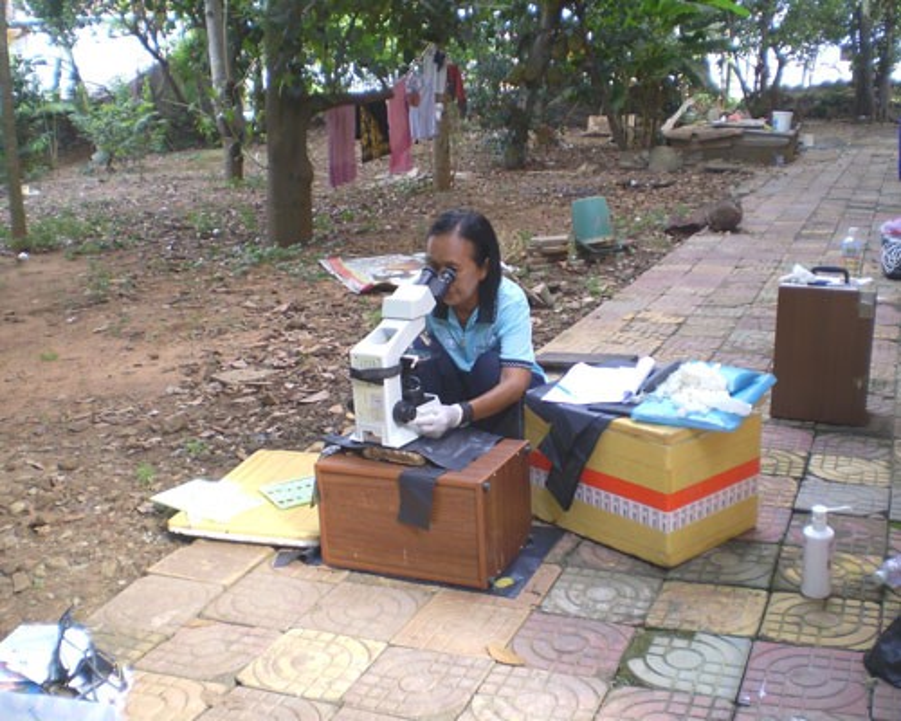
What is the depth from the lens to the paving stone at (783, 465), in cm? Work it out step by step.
Opposite edges: (760, 460), (805, 466)
Physical size across the view ≈ 18.0 cm
Size in pixels = √((805 − 760)² + (466 − 460)²) = 45 px
Focal length ≈ 980 px
Distance from the camera = focal length × physical size / size in pixels = 980 × 18.0 / 45 = 392.0 cm
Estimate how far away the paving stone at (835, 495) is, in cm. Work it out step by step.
Opposite edges: (797, 492), (888, 500)
Physical size across the view ≈ 33.1 cm
Size in pixels = √((888 − 797)² + (500 − 492)²) = 91 px
Distance from the camera = focal length × physical size / size in pixels = 980 × 33.1 / 91 = 356.5 cm
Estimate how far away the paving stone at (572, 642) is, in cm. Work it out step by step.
Opposite edges: (514, 636), (623, 654)
Physical size across the view ≈ 30.5 cm
Size in pixels = √((623 − 514)² + (654 − 636)²) = 110 px
Distance from the camera = focal length × physical size / size in pixels = 980 × 30.5 / 110 = 271.7 cm
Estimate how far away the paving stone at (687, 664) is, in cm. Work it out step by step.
Opposite edges: (627, 652), (743, 669)
Physical size across the view ≈ 30.9 cm
Size in pixels = √((743 − 627)² + (669 − 652)²) = 117 px
Distance from the camera = focal length × physical size / size in pixels = 980 × 30.9 / 117 = 258.8 cm
